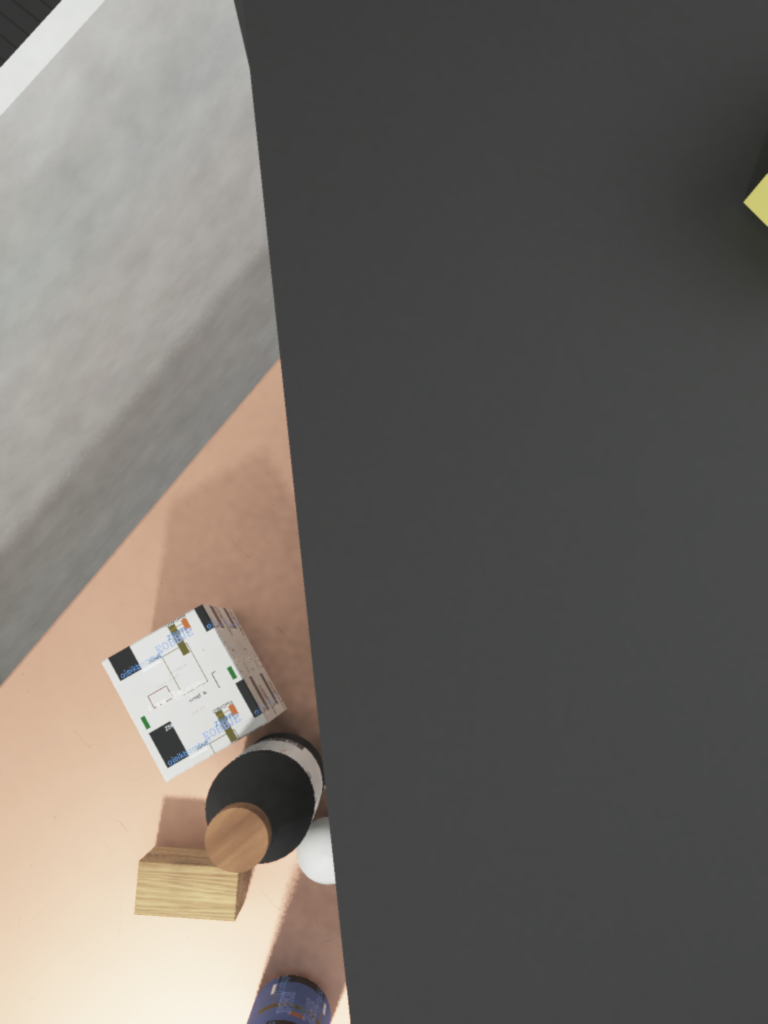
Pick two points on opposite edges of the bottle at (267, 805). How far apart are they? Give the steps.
Physical span ≈ 5.8 cm
Opposite edges: (212, 783), (310, 822)
Span in pixels = √((310 − 212)² + (822 − 783)²) = 105 px
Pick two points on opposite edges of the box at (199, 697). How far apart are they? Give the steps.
Physical span ≈ 7.8 cm
Opposite edges: (161, 628), (227, 746)
Span in pixels = √((227 − 161)² + (746 − 628)²) = 135 px
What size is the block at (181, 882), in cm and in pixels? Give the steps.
Physical span ≈ 6.9 cm
Opposite edges: (137, 879), (245, 887)
Span in pixels = √((245 − 137)² + (887 − 879)²) = 108 px
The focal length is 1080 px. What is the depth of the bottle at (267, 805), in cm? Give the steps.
Depth = focal length × physical span ÷ span in pixels = 1080 × 5.8 ÷ 105 = 59.7 cm
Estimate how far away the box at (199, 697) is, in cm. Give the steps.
Depth = focal length × physical span ÷ span in pixels = 1080 × 7.8 ÷ 135 = 62.4 cm
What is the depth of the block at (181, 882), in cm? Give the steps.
Depth = focal length × physical span ÷ span in pixels = 1080 × 6.9 ÷ 108 = 69.0 cm
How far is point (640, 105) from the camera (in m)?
0.203
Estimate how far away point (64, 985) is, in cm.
72.2
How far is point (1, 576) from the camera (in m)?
1.206
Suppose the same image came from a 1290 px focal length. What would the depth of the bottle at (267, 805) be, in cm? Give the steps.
Depth = focal length × physical span ÷ span in pixels = 1290 × 5.8 ÷ 105 = 71.3 cm
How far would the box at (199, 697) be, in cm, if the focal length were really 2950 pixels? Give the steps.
Depth = focal length × physical span ÷ span in pixels = 2950 × 7.8 ÷ 135 = 170.4 cm
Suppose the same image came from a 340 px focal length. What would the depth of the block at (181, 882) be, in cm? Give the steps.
Depth = focal length × physical span ÷ span in pixels = 340 × 6.9 ÷ 108 = 21.7 cm
